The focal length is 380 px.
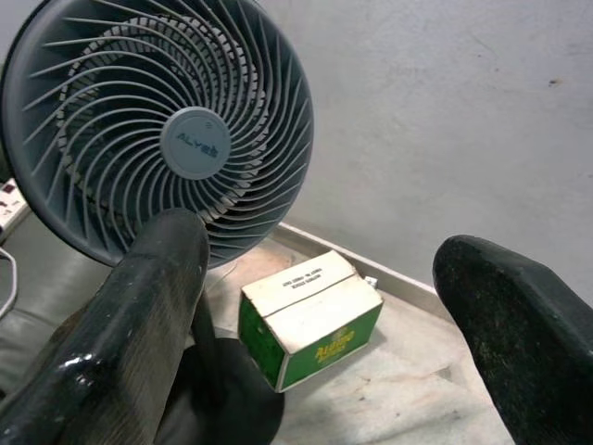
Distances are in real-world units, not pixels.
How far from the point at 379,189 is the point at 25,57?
80.6 cm

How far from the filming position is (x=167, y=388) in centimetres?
7.8

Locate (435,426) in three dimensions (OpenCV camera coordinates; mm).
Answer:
(307, 457, 854)

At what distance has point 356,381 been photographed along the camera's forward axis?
916 millimetres

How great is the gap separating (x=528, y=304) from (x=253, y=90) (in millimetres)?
324

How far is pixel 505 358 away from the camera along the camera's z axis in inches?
2.84

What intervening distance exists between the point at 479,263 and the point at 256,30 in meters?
0.313

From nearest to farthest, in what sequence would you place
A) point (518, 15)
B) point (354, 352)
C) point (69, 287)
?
point (69, 287)
point (518, 15)
point (354, 352)

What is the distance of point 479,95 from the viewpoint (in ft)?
2.406

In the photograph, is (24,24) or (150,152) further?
(150,152)

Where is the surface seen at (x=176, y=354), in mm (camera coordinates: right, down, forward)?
(-26, 27, 80)

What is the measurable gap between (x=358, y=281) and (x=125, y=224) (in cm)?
68.4

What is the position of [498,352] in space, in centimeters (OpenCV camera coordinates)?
(3.9, 2.5, 7.4)

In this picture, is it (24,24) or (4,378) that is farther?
(4,378)

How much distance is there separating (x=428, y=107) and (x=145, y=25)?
0.654 metres

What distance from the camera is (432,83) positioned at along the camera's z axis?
2.505 ft

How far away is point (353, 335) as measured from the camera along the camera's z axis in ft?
2.960

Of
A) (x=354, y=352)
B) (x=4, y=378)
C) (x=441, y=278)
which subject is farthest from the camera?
(x=354, y=352)

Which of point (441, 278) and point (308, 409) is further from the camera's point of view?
point (308, 409)

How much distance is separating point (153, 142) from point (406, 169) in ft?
2.285

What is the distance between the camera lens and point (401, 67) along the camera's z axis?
0.774m

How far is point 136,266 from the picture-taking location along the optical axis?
0.227 feet

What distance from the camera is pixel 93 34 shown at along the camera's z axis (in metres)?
0.257
